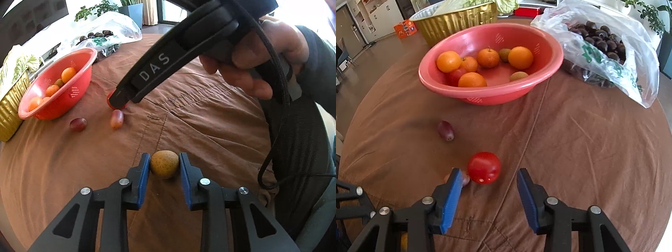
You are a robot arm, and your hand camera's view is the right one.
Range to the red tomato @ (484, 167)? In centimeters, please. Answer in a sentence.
The z-distance from the camera to the red tomato @ (484, 167) is 13.1 centimeters.
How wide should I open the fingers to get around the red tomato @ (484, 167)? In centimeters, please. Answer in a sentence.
For the red tomato @ (484, 167), the width is 3.1 centimeters.
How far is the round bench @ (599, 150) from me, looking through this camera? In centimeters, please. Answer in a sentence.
The camera sees the round bench @ (599, 150) at a depth of 13.9 centimeters.
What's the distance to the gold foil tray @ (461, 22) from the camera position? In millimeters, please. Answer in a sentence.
Measured from the camera, the gold foil tray @ (461, 22) is 253 millimeters away.
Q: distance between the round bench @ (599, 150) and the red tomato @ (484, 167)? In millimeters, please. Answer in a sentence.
The distance from the round bench @ (599, 150) to the red tomato @ (484, 167) is 131 millimeters.
